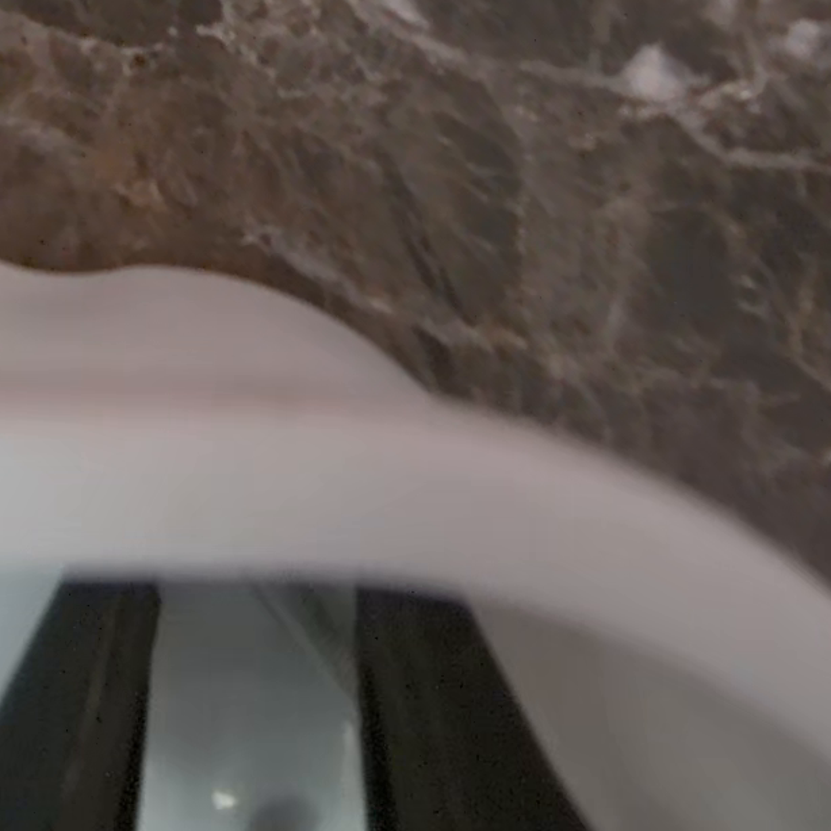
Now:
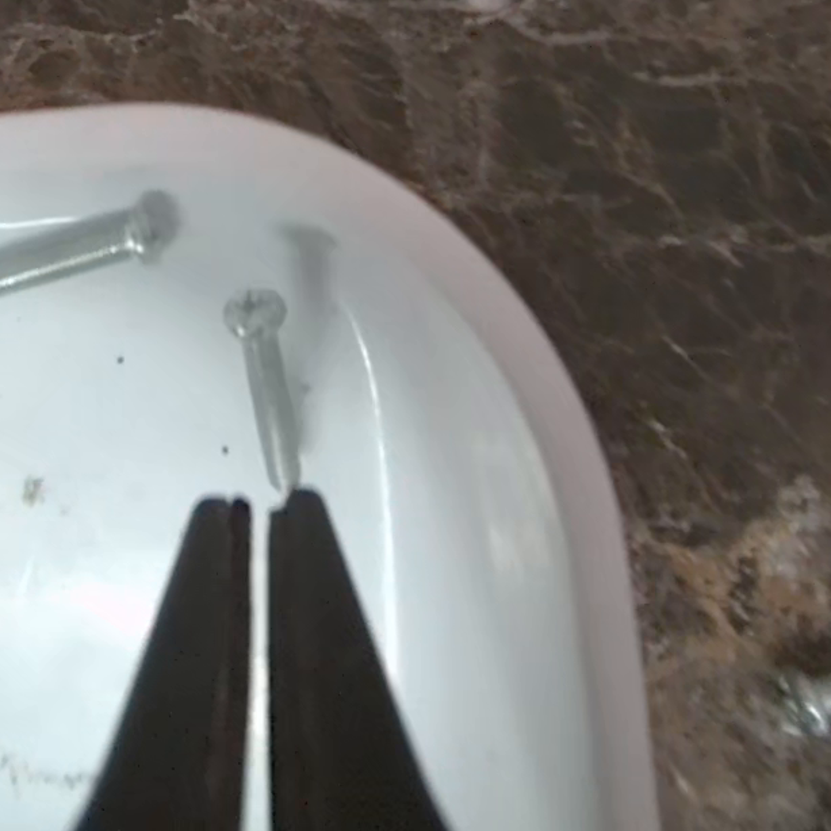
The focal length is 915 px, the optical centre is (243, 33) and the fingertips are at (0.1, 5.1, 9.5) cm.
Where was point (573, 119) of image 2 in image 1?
[742, 274]
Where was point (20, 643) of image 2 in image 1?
out of view
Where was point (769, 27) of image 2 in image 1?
out of view
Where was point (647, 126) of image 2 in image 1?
out of view
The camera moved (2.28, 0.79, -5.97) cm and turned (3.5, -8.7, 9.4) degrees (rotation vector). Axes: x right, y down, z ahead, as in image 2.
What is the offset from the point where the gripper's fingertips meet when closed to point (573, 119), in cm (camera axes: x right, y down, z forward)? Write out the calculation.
Match in image 1: (742, 274)
Lens distortion: small
Without the rotation = (742, 274) rotated by (-3.5, 8.7, -9.4) degrees = (994, 256)
Parallax in x = 994 - 573 = 421 px
Pixels from centre = 994 - 243 = 751 px
Depth = (focal length * move right - pixels from centre * move ahead) / parallax = (915 * 2.28 - 751 * (-5.97)) / 421 = (2086.2 - (-4483.47)) / 421 = 6569.67 / 421 = 15.6 cm
Right of the camera = (x - centre x) * depth / focal length = (573 - 243) * 15.6 / 915 = 5.6 cm
Down from the camera = (y - centre y) * depth / focal length = (119 - 33) * 15.6 / 915 = 1.5 cm
From the fingertips = (right, down, depth) - fingertips = (5.6, 1.5, 15.6) - (0.1, 5.1, 9.5) = (5.5, -3.6, 6.1) cm
Between the fingers? no
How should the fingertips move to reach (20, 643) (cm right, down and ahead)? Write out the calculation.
Match in image 1: out of view, so can't triangulate
Depth by eye ~ 15.3 cm
Right of the camera ~ -3.7 cm
Down from the camera ~ 9.5 cm
From the fingertips = (right, down, depth) - fingertips = (-3.7, 9.5, 15.3) - (0.1, 5.1, 9.5) = (-3.8, 4.4, 5.8) cm
Between the fingers? no
